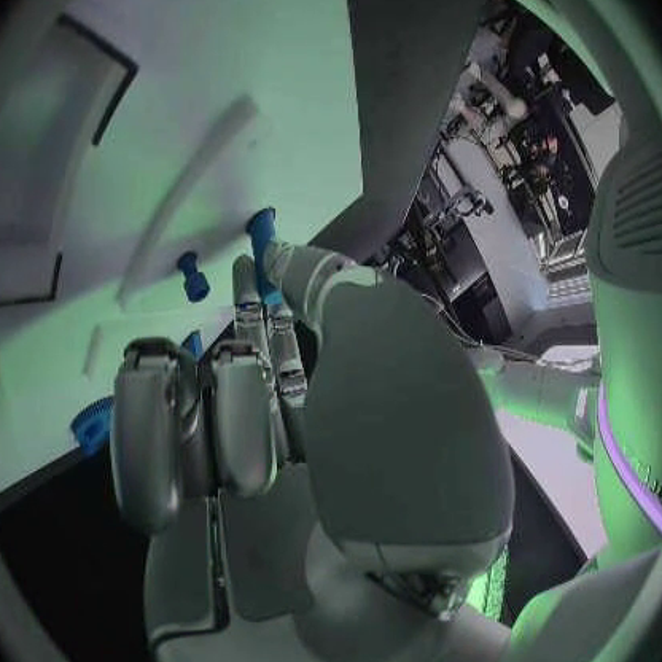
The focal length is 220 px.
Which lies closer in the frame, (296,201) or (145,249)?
(145,249)

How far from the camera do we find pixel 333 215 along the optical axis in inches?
8.55

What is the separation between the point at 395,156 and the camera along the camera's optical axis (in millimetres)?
192

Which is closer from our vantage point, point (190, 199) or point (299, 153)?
point (190, 199)

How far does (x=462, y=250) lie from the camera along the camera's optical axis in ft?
4.34

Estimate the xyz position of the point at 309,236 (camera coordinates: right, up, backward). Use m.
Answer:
(-0.022, 0.080, -0.216)

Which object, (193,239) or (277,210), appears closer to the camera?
(193,239)

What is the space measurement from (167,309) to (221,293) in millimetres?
53

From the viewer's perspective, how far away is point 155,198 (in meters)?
0.06

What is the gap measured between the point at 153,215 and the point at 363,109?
12.8cm

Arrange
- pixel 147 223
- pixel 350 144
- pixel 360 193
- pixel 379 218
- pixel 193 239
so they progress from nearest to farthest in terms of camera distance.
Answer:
1. pixel 147 223
2. pixel 193 239
3. pixel 350 144
4. pixel 360 193
5. pixel 379 218

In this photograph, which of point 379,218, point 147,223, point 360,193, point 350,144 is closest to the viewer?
point 147,223

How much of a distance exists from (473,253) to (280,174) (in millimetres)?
1636

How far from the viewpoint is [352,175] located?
17.2cm

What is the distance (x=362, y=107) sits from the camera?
106mm

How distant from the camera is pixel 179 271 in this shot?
0.10 metres

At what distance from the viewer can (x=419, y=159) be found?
238 millimetres

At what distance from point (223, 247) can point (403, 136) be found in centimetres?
17.7

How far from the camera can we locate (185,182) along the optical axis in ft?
0.23

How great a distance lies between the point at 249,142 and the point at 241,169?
0.040ft

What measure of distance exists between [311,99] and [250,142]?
0.04m

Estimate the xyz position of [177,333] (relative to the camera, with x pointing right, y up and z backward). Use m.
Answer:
(-0.135, -0.001, -0.159)

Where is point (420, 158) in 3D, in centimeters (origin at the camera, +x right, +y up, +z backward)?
(12.0, 18.5, -23.6)
